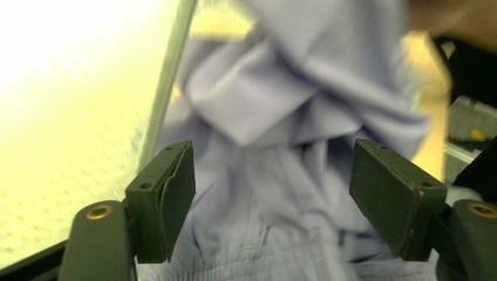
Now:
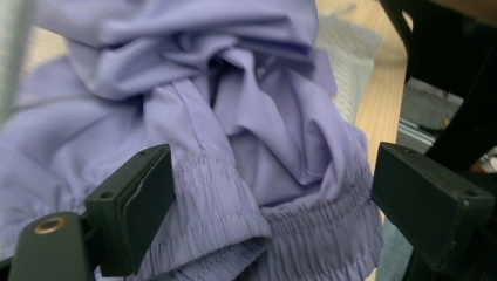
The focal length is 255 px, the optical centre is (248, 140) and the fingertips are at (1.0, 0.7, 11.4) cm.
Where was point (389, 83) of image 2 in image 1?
[433, 119]
